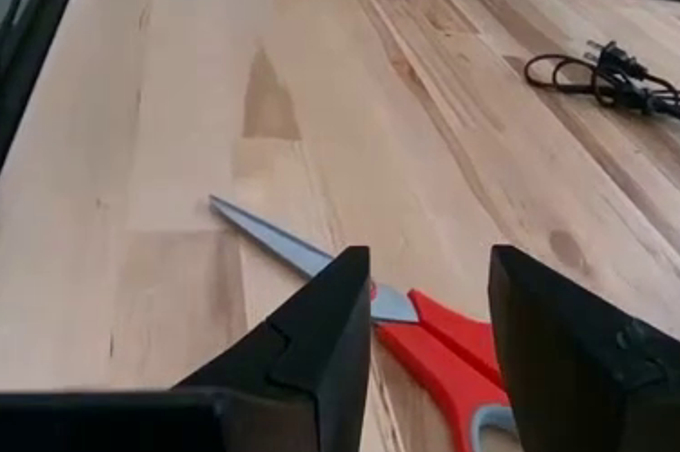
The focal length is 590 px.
**how much to nudge the hand left or right for the scissors at pixel (x=440, y=342)
In millimetres, please.**
11 mm right

**Along the line the hand is pointing, how far ahead of the fingertips does the scissors at pixel (x=440, y=342) lie in millimetres?**
82 mm

**Does the hand have to go higher or lower in its camera image to point at the scissors at pixel (x=440, y=342)?**
down

